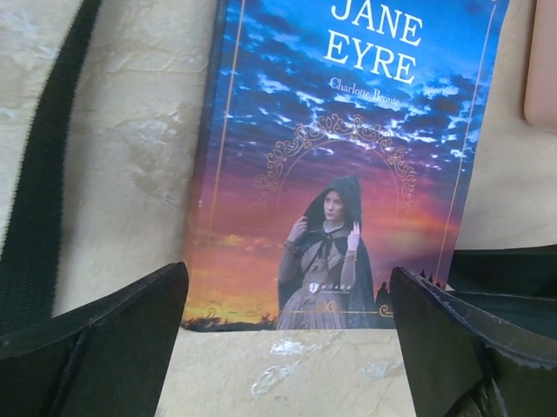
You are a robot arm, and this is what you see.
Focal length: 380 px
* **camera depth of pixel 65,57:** 15.9 centimetres
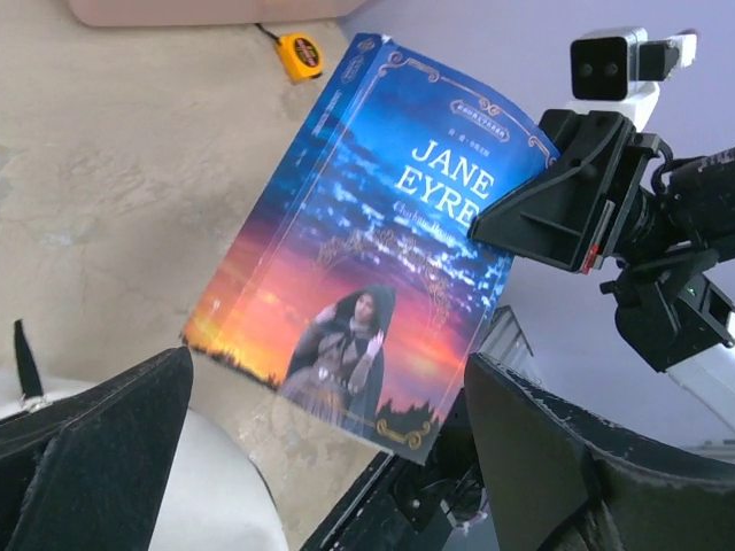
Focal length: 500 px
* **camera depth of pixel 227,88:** 54.9 centimetres
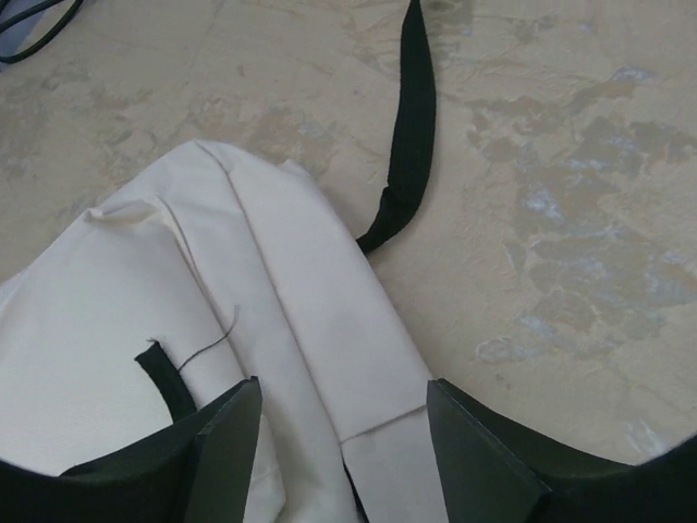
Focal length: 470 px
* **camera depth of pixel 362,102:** 33.5 centimetres
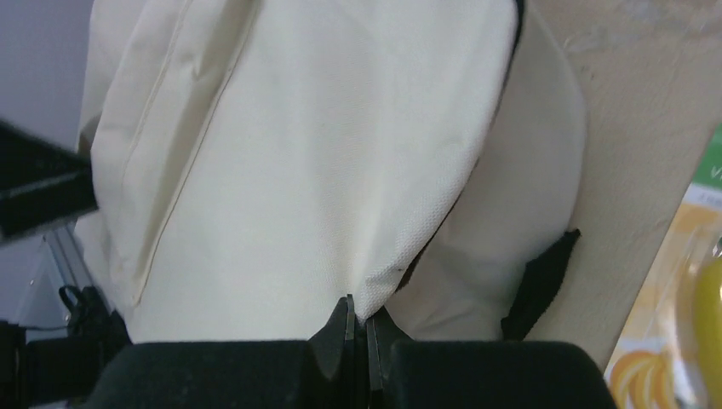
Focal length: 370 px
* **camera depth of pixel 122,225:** 22.3 centimetres
